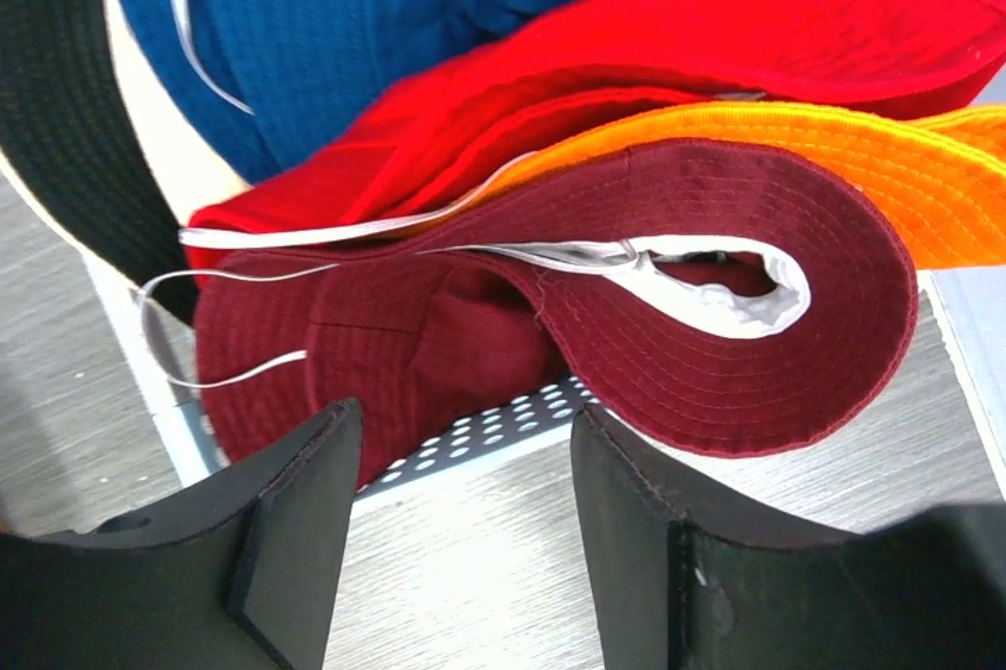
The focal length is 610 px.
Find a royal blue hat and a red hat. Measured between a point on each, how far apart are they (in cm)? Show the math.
Royal blue hat: pixel (273, 67), depth ≈ 22.4 cm
Red hat: pixel (434, 333), depth ≈ 25.5 cm
Gap across the image ≈ 11.4 cm
Depth gap = 25.5 − 22.4 = 3.1 cm
Straight-line distance = √(gap across the image² + depth gap²) = √(11.4² + 3.1²) = 11.8 cm
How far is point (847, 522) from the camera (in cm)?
31.4
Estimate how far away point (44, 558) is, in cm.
4.3
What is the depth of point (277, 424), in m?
0.256
